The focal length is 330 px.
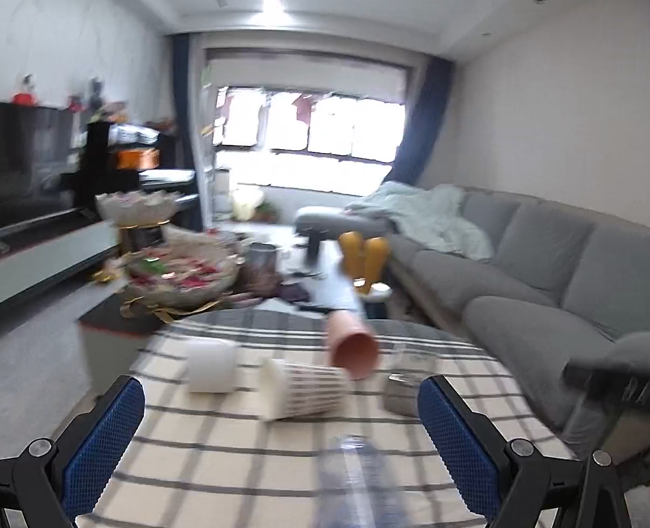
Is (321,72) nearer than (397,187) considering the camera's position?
No

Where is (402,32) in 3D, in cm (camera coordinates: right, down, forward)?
(90.2, -242.9, 279.6)

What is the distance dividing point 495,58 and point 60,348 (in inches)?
151.16

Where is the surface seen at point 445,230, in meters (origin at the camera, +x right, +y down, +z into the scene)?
(0.827, -0.234, 2.157)

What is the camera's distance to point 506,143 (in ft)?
7.812

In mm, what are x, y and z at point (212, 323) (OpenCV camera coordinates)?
(-187, 99, 525)

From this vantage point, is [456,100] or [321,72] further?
[321,72]

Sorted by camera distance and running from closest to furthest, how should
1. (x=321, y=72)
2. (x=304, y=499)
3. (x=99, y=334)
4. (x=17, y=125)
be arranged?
1. (x=304, y=499)
2. (x=99, y=334)
3. (x=17, y=125)
4. (x=321, y=72)

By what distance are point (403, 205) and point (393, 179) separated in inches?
33.28

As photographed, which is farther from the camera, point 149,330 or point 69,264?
point 69,264

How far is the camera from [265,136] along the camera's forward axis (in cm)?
400.5

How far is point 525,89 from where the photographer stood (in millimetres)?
2022

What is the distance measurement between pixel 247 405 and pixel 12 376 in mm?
1184

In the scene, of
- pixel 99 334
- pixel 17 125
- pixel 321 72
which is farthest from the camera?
pixel 321 72

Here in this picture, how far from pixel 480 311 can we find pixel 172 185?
2.593 metres

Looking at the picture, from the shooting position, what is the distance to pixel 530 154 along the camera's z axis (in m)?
2.071

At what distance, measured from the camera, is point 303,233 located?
261.6 centimetres

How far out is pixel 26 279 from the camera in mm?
1119

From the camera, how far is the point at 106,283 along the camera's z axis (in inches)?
70.22

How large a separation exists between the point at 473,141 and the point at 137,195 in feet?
10.391

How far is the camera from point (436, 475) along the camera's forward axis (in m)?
0.278

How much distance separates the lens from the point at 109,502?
6.93 inches

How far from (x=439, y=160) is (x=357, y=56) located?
1.438 metres
